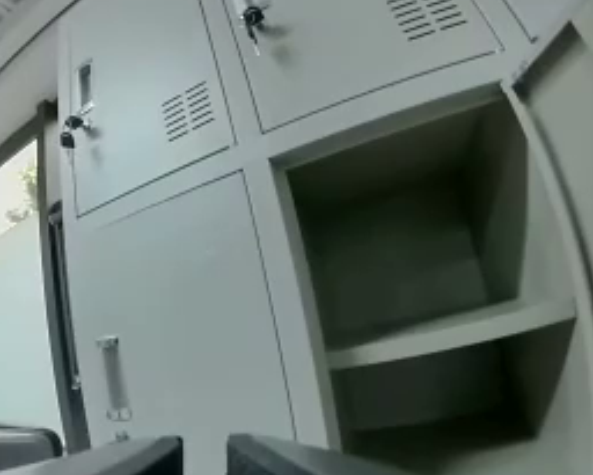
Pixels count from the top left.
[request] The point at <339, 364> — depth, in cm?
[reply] The point at <339, 364> sits about 37.3 cm away.
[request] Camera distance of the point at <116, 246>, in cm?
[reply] It's about 40.5 cm away.
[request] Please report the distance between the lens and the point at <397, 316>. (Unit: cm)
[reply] I'd say 70.6 cm.
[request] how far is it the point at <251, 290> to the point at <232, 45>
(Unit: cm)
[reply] Roughly 29.9 cm in a straight line.
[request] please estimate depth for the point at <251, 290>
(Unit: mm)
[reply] That's 351 mm.
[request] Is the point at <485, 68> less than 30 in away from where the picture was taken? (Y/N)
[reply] Y.
